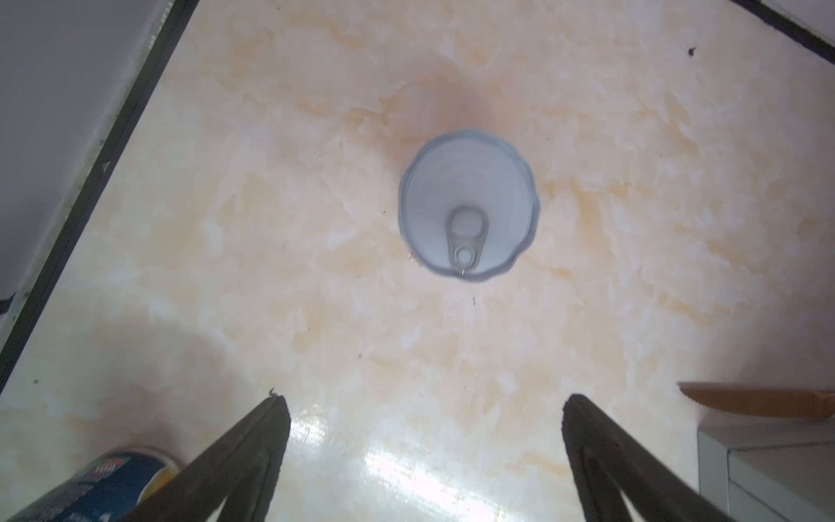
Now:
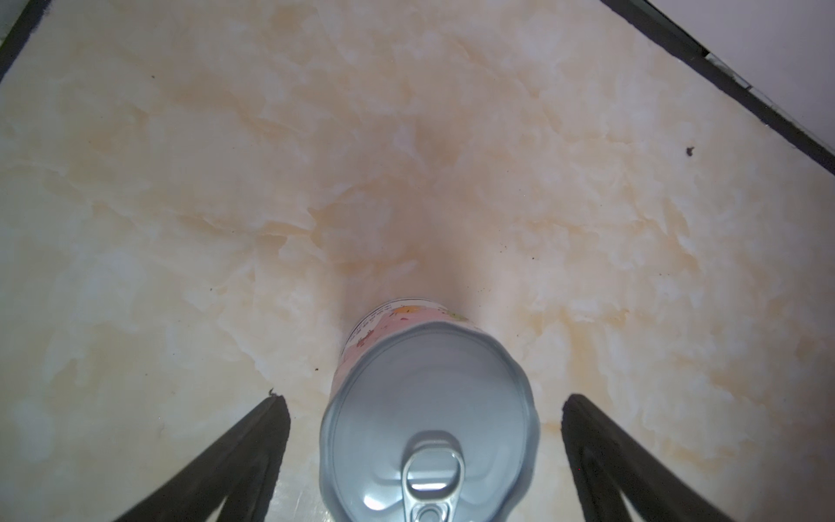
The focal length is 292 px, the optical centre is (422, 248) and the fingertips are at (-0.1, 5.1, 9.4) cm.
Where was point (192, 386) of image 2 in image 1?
[303, 217]
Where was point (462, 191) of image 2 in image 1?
[490, 86]
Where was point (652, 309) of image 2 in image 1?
[653, 184]
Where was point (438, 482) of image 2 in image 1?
[471, 232]
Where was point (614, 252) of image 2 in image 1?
[618, 136]
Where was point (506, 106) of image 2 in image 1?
[527, 19]
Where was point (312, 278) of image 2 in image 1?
[381, 147]
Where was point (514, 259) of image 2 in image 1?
[532, 139]
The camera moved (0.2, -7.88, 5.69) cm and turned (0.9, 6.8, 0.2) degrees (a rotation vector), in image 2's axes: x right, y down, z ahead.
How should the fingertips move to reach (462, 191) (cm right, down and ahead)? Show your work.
Match in image 1: (490, 86)
Lens distortion: small, but non-square pixels can throw off triangulation
Estimated depth ~ 16.6 cm
Right of the camera ~ 2.3 cm
Down from the camera ~ -3.0 cm
From the fingertips = (right, down, depth) - fingertips = (2.3, -3.0, 16.6) - (-0.1, 5.1, 9.4) = (2.4, -8.1, 7.2) cm
Is that point where the fingertips would close? no
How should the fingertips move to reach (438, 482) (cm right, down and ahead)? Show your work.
Match in image 1: (471, 232)
Lens distortion: small
With the camera's turn undone = (471, 232) rotated by (-0.9, -6.8, -0.2) degrees = (436, 237)
Disparity in y = 237 - 482 = -245 px
Pixels from centre = 237 - 248 = -11 px
Depth = (focal length * move down - pixels from centre * move ahead) / disparity = (292 * (-7.88) - (-11) * 5.69) / (-245) = (-2300.96 - (-62.59)) / (-245) = -2238.37 / (-245) = 9.1 cm
Right of the camera ~ 0.5 cm
Down from the camera ~ 6.9 cm
From the fingertips = (right, down, depth) - fingertips = (0.5, 6.9, 9.1) - (-0.1, 5.1, 9.4) = (0.6, 1.8, -0.3) cm
Is that point where the fingertips would close? maybe
